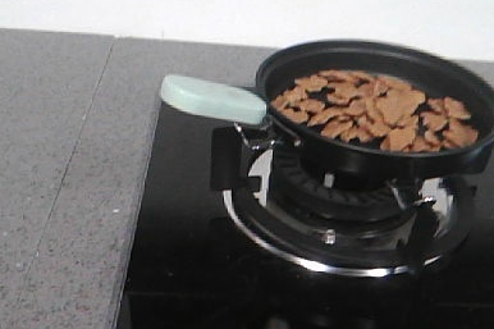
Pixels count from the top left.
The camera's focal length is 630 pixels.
What is the true length of the pale handle at (195, 95), not its size in pixels? 2.4 inches
farther from camera: the pale handle at (195, 95) or the frying pan at (433, 74)? the frying pan
Using depth, how far is the frying pan at (433, 74) from the pale handle at (195, 95)? 8.6 inches
